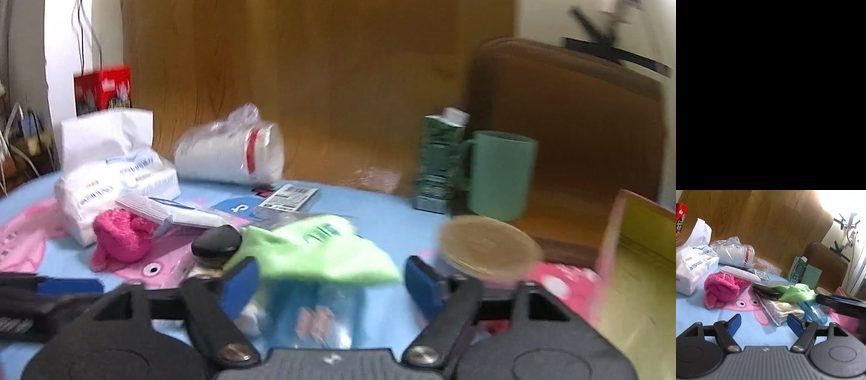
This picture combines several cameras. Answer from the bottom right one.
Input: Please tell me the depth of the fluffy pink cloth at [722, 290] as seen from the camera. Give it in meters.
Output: 0.170 m
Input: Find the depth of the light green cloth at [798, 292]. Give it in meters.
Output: 0.236 m
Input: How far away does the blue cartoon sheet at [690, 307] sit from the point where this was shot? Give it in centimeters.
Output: 14.0 cm
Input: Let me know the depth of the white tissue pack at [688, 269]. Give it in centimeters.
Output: 14.4 cm
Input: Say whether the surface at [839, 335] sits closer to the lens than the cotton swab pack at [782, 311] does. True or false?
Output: True
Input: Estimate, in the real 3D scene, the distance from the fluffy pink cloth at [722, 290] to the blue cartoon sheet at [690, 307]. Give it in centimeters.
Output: 6.4 cm
